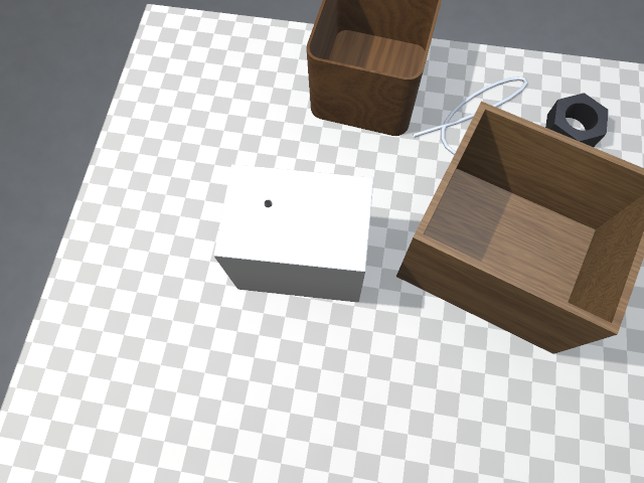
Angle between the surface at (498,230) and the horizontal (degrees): 0
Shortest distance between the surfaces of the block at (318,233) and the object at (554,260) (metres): 0.025
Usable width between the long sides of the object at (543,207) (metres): 0.094
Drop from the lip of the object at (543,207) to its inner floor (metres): 0.079
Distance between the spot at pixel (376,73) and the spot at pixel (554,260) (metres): 0.184
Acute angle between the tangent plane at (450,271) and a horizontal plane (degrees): 90
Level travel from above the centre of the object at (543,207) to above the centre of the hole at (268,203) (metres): 0.161
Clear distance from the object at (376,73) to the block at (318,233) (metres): 0.081
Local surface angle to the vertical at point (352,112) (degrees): 0
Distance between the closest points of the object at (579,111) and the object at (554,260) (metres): 0.049
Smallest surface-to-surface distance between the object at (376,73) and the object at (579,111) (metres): 0.106
